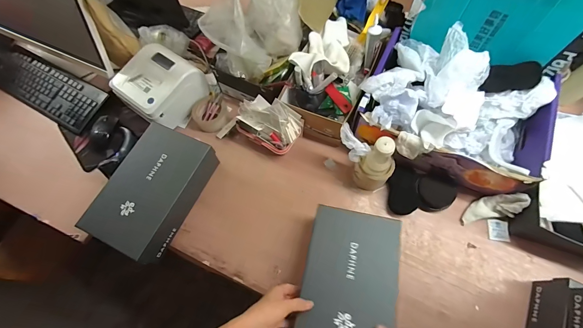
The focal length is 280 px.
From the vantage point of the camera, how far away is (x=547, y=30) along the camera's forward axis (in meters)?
0.57

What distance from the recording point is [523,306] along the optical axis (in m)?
0.61

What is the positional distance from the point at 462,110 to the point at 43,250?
150.0cm

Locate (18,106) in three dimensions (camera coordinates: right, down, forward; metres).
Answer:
(-0.928, -0.195, 0.961)

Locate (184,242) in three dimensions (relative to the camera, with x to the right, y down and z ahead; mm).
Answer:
(-260, 192, 685)

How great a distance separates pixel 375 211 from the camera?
2.281 feet

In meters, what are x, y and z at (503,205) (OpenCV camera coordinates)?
(0.494, 0.098, 0.660)

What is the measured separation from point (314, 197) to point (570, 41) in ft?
2.04

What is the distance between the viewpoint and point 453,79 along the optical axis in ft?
2.04

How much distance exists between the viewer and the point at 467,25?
0.64 metres

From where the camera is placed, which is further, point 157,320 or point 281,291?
point 157,320

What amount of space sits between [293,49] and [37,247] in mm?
1214

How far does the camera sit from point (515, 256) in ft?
2.09

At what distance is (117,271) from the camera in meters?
1.27

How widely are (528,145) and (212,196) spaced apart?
766mm

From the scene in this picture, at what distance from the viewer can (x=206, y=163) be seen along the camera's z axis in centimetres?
71.2

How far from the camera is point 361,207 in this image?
0.69 meters

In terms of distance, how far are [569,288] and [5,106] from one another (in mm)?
1573

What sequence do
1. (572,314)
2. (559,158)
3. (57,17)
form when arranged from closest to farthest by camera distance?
(572,314) → (559,158) → (57,17)

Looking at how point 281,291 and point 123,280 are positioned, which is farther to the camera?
point 123,280

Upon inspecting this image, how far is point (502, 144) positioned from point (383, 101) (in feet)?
1.03

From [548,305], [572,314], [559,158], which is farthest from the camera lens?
[559,158]

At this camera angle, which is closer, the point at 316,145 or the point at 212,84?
the point at 316,145
